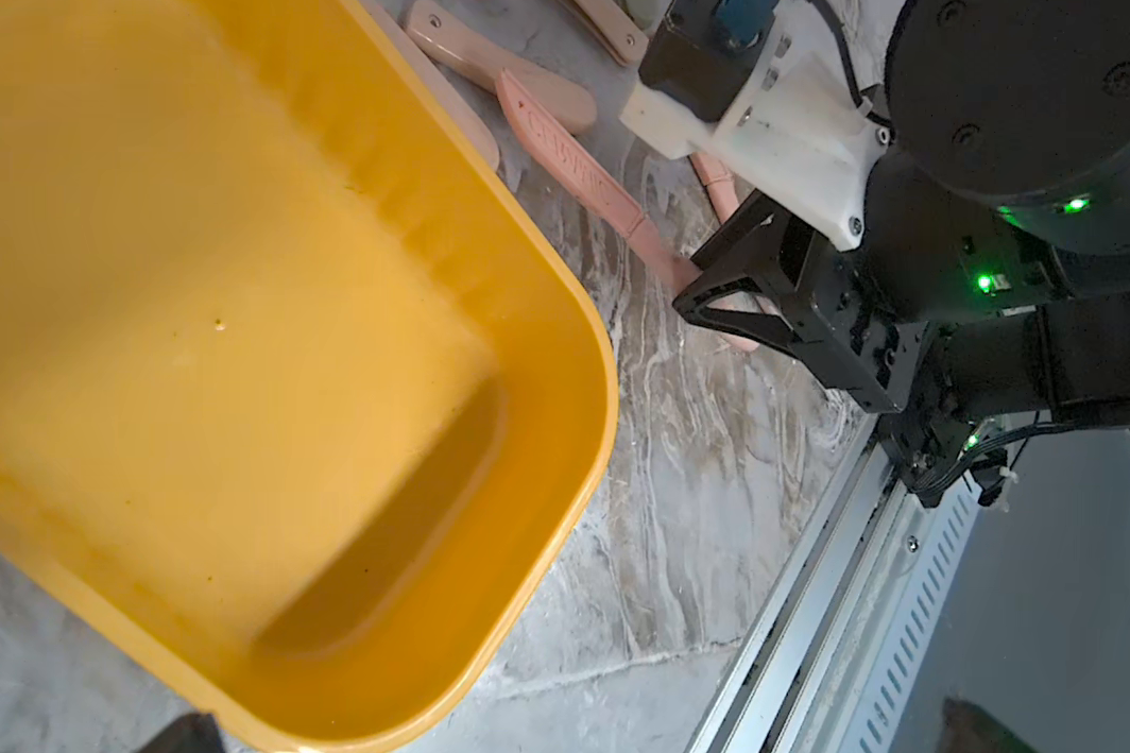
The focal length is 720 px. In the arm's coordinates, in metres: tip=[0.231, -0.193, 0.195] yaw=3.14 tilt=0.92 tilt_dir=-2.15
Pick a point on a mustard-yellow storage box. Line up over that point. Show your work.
Mustard-yellow storage box: at (69, 249)
Spot straight below the gripper: (267, 625)
Gap right in the image: about -0.069 m
Gap up in the image: about 0.107 m
Image right, in the arm's axes = (cos(yaw), sin(yaw)) = (cos(3.14), sin(3.14)) = (-1.000, 0.002)
Image up, in the arm's axes = (-sin(yaw), cos(yaw)) = (-0.002, -1.000)
Move = gap right * image right + gap up * image up = -0.069 * (-1.000, 0.002) + 0.107 * (-0.002, -1.000) = (0.069, -0.107) m
Goal = tip + move = (0.231, -0.193) + (0.069, -0.107) = (0.300, -0.300) m
Distance to move = sqrt(0.069^2 + (-0.107)^2) = 0.127 m
Lined up to begin with (within 0.02 m)? 0.127 >= 0.02, so no
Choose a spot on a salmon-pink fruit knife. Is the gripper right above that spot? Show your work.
Salmon-pink fruit knife: at (569, 172)
Spot straight below the gripper: (267, 625)
Gap right in the image: about 0.102 m
Gap up in the image: about 0.171 m
Image right, in the arm's axes = (cos(yaw), sin(yaw)) = (cos(3.14), sin(3.14)) = (-1.000, 0.002)
Image up, in the arm's axes = (-sin(yaw), cos(yaw)) = (-0.002, -1.000)
Move = gap right * image right + gap up * image up = 0.102 * (-1.000, 0.002) + 0.171 * (-0.002, -1.000) = (-0.102, -0.171) m
Goal = tip + move = (0.231, -0.193) + (-0.102, -0.171) = (0.129, -0.364) m
Distance to move = sqrt((-0.102)^2 + (-0.171)^2) = 0.199 m
Lined up (within 0.02 m)? 0.199 >= 0.02, so no
